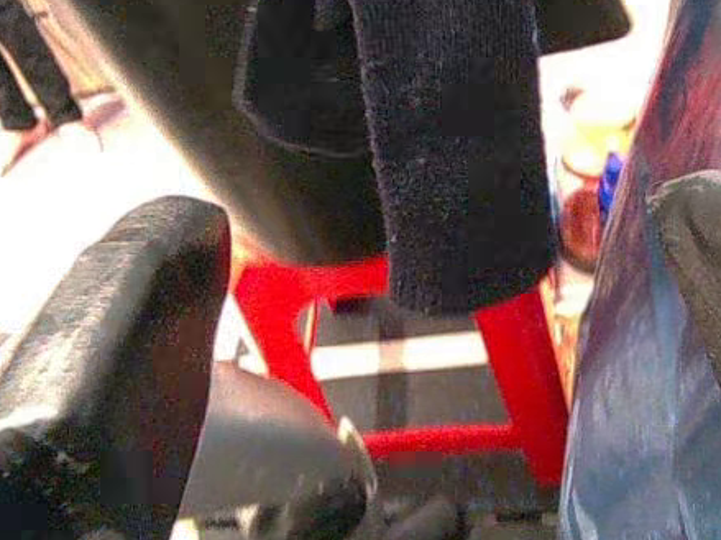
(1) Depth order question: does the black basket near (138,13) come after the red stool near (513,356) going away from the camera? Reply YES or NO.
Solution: NO
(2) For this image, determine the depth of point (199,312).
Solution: 3.3 inches from the camera.
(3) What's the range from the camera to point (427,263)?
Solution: 6.0 inches.
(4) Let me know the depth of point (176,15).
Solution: 12.4 inches or so.
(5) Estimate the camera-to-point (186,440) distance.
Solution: It's roughly 3.1 inches from the lens.
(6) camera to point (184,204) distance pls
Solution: It's 3.6 inches away.
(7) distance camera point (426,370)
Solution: 34.5 inches, roughly.
